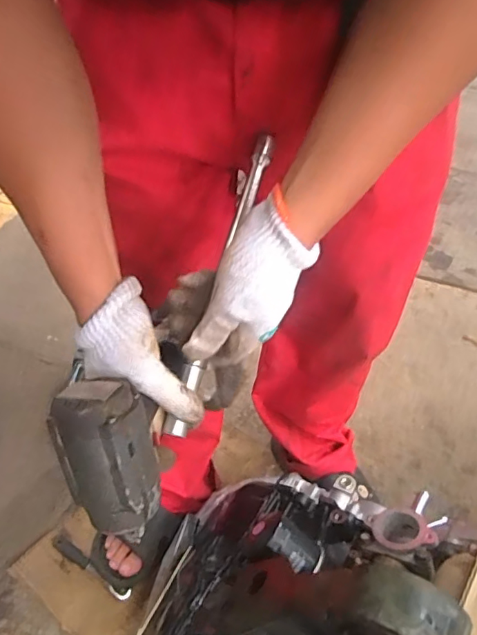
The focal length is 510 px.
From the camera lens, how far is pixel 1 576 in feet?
2.406

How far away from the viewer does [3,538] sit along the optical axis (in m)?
0.782

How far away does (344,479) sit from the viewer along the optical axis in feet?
2.142

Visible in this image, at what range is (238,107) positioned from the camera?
1.617ft

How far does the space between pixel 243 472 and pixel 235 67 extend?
2.270 feet

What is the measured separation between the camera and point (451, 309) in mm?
1293

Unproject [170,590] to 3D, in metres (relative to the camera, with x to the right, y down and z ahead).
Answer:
(-0.095, 0.384, 0.664)

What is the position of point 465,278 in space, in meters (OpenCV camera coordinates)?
(0.580, -0.091, 1.391)

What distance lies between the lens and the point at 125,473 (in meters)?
0.345

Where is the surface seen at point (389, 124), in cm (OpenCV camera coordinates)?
(9.8, -12.5, 36.5)

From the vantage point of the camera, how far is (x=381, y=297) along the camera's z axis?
23.88 inches

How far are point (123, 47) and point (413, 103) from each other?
0.265 metres

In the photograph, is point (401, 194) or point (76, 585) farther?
point (76, 585)

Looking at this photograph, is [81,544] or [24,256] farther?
[24,256]

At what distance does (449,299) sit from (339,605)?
112.0 centimetres

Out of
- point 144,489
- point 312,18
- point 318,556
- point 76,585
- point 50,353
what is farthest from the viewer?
point 50,353

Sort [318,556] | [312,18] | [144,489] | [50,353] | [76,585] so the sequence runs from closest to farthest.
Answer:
[144,489], [312,18], [318,556], [76,585], [50,353]

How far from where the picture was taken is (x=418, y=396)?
1.089 meters

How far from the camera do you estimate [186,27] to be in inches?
18.46

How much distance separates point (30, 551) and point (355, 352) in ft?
1.933

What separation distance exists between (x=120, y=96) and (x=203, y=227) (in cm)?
15.6

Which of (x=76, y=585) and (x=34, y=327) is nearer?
(x=76, y=585)

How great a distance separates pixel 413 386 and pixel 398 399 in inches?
2.15
